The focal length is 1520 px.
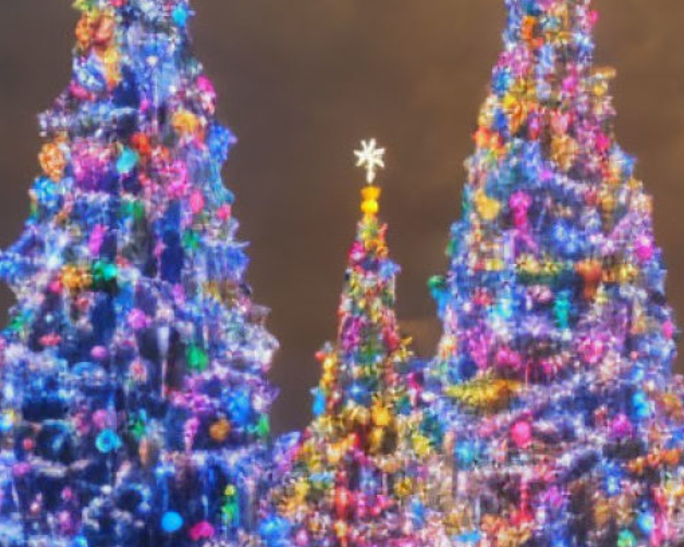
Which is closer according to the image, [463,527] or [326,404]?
[463,527]

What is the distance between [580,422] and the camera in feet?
69.7

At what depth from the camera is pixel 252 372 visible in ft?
63.2

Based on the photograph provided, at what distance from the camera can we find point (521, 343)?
21772 mm

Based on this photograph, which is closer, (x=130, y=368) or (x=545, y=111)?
(x=130, y=368)

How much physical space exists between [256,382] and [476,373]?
13.8ft

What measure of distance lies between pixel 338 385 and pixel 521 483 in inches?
433

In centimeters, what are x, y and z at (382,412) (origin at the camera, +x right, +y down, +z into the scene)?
(84, 287, 3149)

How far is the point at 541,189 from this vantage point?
72.2 ft

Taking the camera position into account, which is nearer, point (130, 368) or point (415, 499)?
point (130, 368)

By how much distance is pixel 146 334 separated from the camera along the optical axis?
1908 cm

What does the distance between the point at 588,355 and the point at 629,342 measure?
0.97m

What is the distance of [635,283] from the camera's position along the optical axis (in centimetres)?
2206

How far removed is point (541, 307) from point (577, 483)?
8.34ft

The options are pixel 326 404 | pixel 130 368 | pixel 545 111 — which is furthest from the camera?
pixel 326 404

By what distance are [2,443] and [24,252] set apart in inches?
95.4

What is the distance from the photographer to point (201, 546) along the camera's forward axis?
60.5 feet

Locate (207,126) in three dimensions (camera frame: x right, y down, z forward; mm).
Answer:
(-1753, -1909, 19785)

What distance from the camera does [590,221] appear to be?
21.9 meters

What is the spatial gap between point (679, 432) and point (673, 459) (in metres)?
0.41

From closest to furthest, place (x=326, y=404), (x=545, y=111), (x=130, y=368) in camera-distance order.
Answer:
(x=130, y=368) → (x=545, y=111) → (x=326, y=404)

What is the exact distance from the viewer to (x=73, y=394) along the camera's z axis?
1873 centimetres

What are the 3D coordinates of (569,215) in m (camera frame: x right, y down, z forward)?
(3.29, -0.84, 22.01)
